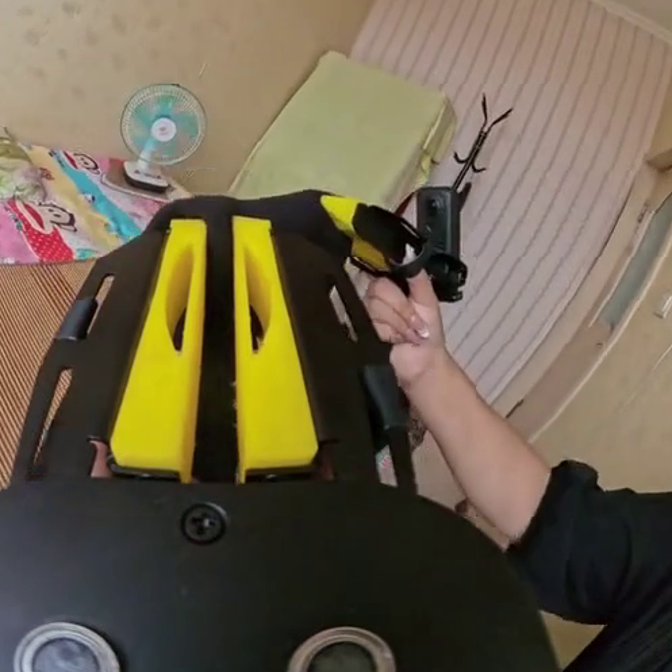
Question: distance from camera to point (11, 206) in cm?
Answer: 69.0 cm

Question: Out of point (116, 37) and point (484, 300), which is closer in?
Answer: point (116, 37)

Question: Point (269, 153) vs point (81, 30): is the first one farther from the camera?
Answer: yes

Question: In terms of depth, which comes first from the camera: point (285, 57) or point (66, 261)?
Answer: point (66, 261)

Question: I'm wondering how far point (269, 153) is from point (116, 37). Report lengths in cm.
Answer: 116.0 cm

Question: Quick check: how far is point (484, 300) from point (285, 57) in cm?
Answer: 186.5 cm

